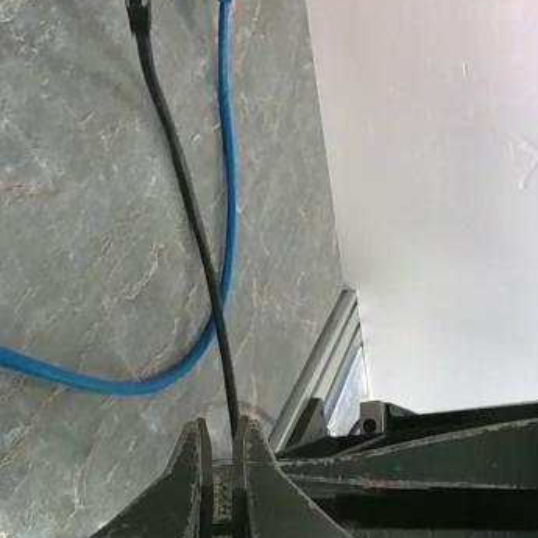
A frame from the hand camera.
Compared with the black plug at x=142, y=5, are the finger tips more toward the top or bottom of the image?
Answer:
bottom
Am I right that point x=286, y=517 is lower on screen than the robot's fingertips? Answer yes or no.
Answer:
yes
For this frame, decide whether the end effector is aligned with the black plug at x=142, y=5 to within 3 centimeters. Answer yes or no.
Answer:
no
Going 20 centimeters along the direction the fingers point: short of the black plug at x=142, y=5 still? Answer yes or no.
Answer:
yes
